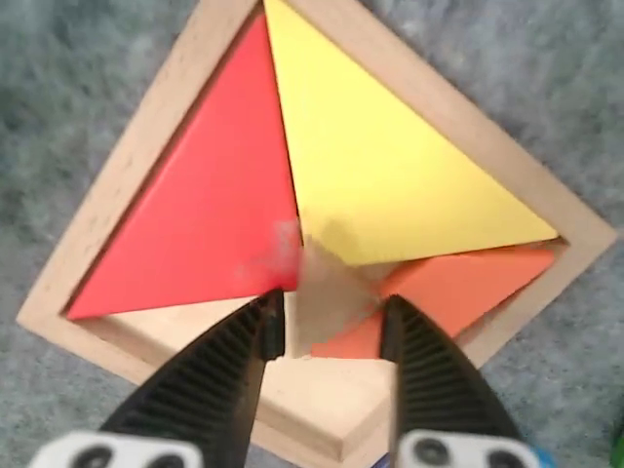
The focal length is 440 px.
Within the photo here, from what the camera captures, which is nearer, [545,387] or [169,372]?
[169,372]

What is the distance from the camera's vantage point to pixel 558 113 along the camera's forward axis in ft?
0.371

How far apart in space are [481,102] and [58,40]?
10.5cm

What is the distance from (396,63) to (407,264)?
0.055 meters

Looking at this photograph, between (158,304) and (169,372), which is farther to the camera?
(158,304)

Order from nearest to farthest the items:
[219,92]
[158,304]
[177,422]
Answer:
[177,422], [219,92], [158,304]

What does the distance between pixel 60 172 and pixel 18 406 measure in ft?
0.300

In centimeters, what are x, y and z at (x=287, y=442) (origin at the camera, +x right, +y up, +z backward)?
(-0.7, -7.0, -14.7)

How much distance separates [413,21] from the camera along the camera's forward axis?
10.5cm

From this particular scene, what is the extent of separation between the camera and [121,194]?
11.5cm

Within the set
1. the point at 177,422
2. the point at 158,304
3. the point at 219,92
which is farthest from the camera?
the point at 158,304

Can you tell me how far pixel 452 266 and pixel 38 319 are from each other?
0.119 meters

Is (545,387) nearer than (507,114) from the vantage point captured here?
No

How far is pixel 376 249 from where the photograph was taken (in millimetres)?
121

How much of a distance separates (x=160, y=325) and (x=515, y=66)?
0.122 m

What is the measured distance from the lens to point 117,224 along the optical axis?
120 millimetres

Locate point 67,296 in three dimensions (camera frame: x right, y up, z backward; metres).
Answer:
(-0.068, -0.019, -0.127)

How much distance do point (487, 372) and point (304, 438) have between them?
0.064m

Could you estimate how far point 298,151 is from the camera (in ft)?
0.362

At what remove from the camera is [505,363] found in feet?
0.475

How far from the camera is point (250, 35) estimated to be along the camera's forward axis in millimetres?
101

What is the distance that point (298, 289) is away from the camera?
12.7cm

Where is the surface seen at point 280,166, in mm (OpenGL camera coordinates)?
(-7, 16, -112)
